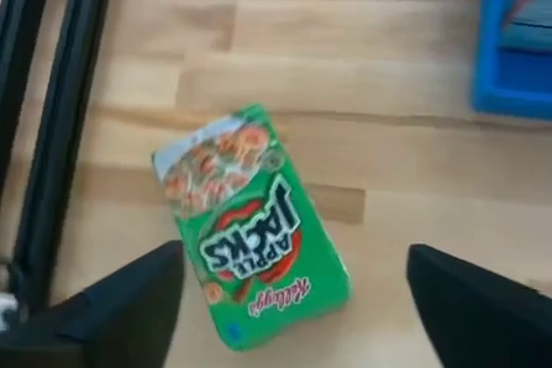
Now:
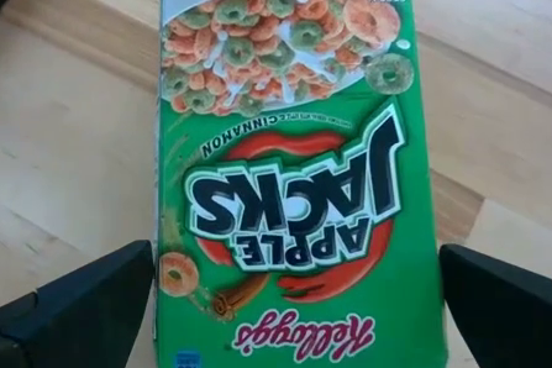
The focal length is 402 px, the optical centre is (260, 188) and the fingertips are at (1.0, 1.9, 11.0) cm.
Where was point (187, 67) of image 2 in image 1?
[179, 196]
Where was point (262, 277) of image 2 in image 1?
[250, 278]
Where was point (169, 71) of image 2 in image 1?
[173, 201]
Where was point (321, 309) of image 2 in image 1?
[281, 282]
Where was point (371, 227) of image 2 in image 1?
[290, 236]
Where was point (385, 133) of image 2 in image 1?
[280, 190]
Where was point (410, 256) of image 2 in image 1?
[313, 241]
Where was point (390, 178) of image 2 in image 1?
[290, 209]
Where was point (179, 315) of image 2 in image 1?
[220, 310]
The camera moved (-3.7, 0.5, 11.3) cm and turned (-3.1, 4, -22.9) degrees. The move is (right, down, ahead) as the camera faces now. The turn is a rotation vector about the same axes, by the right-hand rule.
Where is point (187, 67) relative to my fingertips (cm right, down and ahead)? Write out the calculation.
Match in image 1: (179, 196)
Lens distortion: small
With the camera's turn undone = (179, 196) rotated by (3.1, -4, 22.9) degrees = (158, 136)
Parallax in y = 136 - 67 = 69 px
Pixels from centre = 136 - 188 = -52 px
Depth = (focal length × move down - pixels from centre × move ahead) / parallax = (402 × 0.5 - (-52) × 11.3) / 69 = (201 - (-587.6)) / 69 = 788.6 / 69 = 11.4 cm
Right of the camera = (x - centre x) × depth / focal length = (187 - 260) × 11.4 / 402 = -2.1 cm
Down from the camera = (y - centre y) × depth / focal length = (67 - 188) × 11.4 / 402 = -3.4 cm
Offset = (right, down, depth) - fingertips = (-2.1, -3.4, 11.4) - (1.0, 1.9, 11.0) = (-3.1, -5.3, 0.4) cm
Would the fingertips close on that exact spot? no
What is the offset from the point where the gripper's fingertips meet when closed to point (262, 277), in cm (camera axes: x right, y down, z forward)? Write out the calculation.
Match in image 1: (250, 278)
Lens distortion: small
With the camera's turn undone = (250, 278) rotated by (3.1, -4, 22.9) degrees = (193, 240)
Parallax in x = 193 - 262 = -69 px
Pixels from centre = 193 - 260 = -67 px
Depth = (focal length × move right - pixels from centre × move ahead) / parallax = (402 × (-3.7) - (-67) × 11.3) / (-69) = (-1487.4 - (-757.1)) / (-69) = -730.3 / (-69) = 10.6 cm
Right of the camera = (x - centre x) × depth / focal length = (262 - 260) × 10.6 / 402 = 0.1 cm
Down from the camera = (y - centre y) × depth / focal length = (277 - 188) × 10.6 / 402 = 2.3 cm
Offset = (right, down, depth) - fingertips = (0.1, 2.3, 10.6) - (1.0, 1.9, 11.0) = (-0.9, 0.4, -0.4) cm
Would the fingertips close on that exact spot? yes
